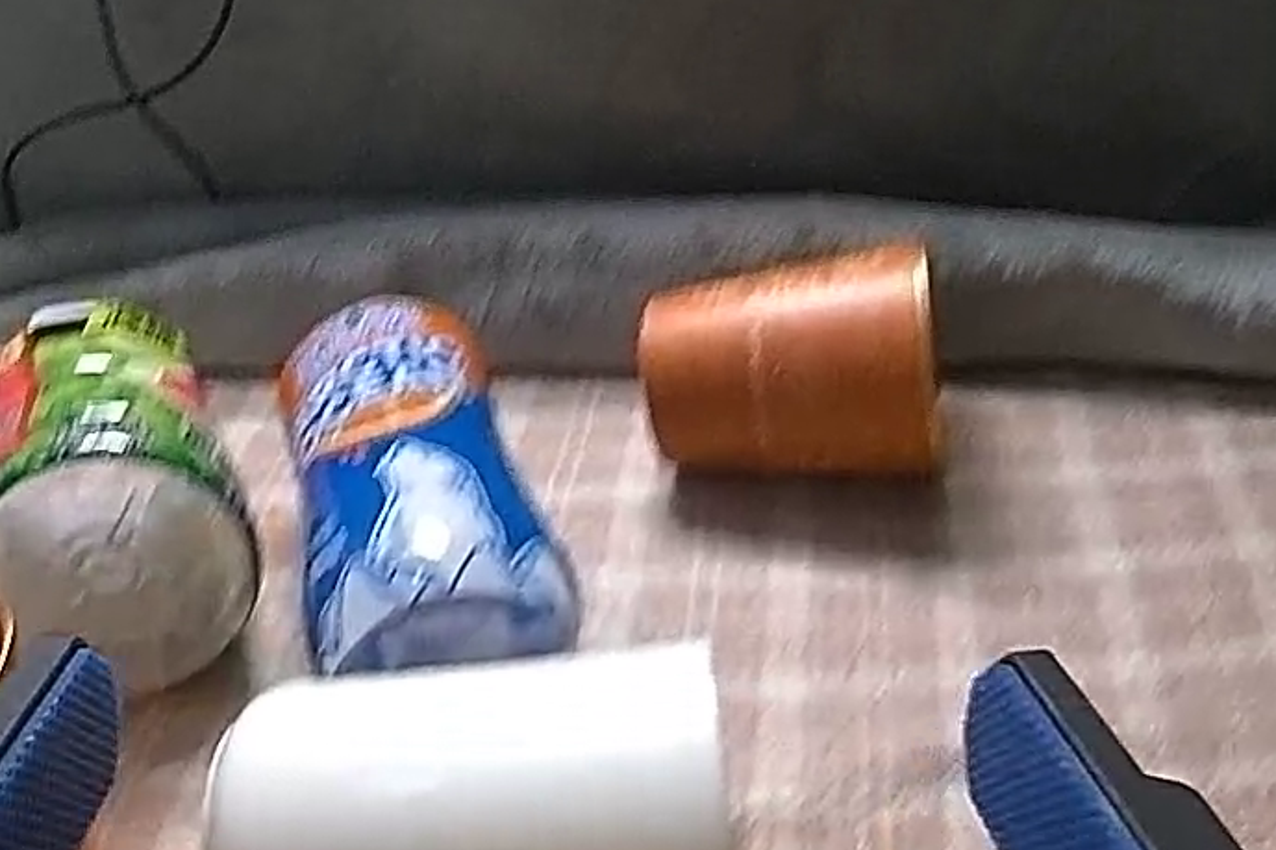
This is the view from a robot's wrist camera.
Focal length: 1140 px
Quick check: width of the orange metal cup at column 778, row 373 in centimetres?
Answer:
5.9 centimetres
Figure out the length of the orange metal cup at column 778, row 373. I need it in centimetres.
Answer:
8.3 centimetres
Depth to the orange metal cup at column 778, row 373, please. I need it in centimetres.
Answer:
31.1 centimetres
